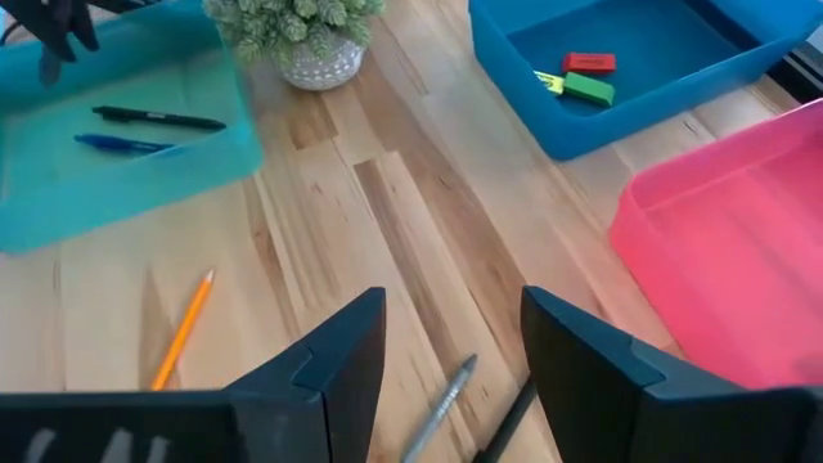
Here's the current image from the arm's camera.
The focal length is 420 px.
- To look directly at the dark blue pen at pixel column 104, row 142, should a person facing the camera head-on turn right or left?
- Right
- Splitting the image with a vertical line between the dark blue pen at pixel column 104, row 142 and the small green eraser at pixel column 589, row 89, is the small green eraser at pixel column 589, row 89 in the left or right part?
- Right
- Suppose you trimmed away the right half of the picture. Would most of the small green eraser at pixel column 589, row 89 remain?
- No
